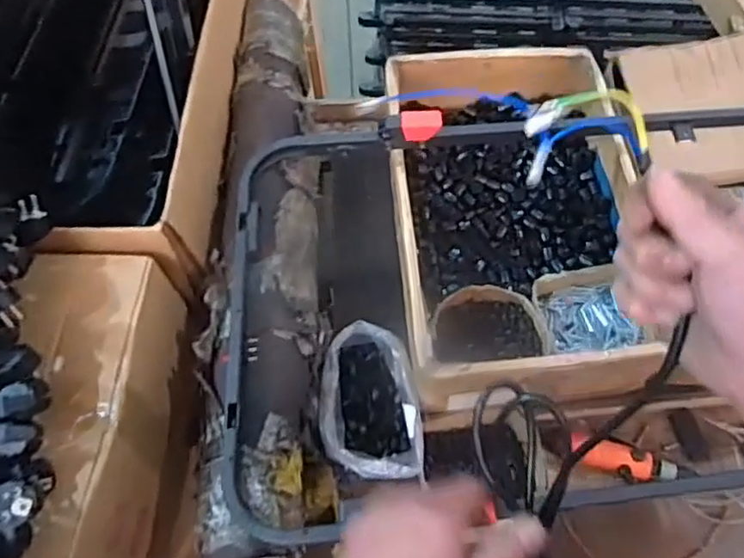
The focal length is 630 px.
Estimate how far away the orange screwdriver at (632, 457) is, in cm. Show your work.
Edges: (570, 445), (680, 475)
True size parallel to the image plane ≈ 15.9 cm
Size in pixels = √((680 - 570)² + (475 - 445)²) = 114 px
Distance = focal length × true size / size in pixels = 630 × 15.9 / 114 = 87.9 cm
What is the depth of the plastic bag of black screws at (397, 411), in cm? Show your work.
Edges: (370, 322), (370, 481)
True size parallel to the image plane ≈ 20.8 cm
Size in pixels = 481 - 322 = 159 px
Distance = focal length × true size / size in pixels = 630 × 20.8 / 159 = 82.4 cm
